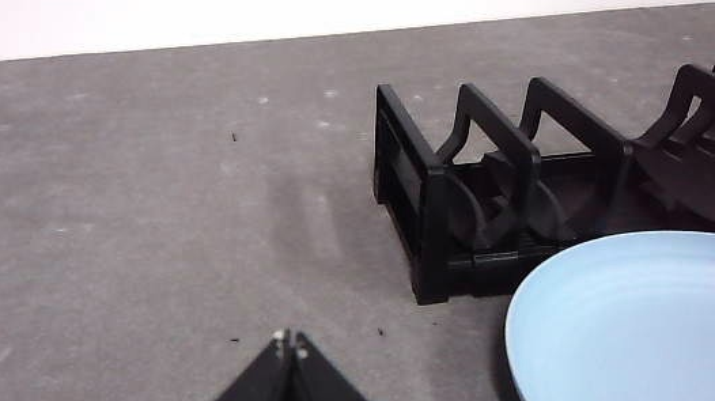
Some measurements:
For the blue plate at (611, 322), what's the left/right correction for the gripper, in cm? right by 15.6
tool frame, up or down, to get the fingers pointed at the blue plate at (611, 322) down
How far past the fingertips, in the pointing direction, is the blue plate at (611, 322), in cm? 15.2
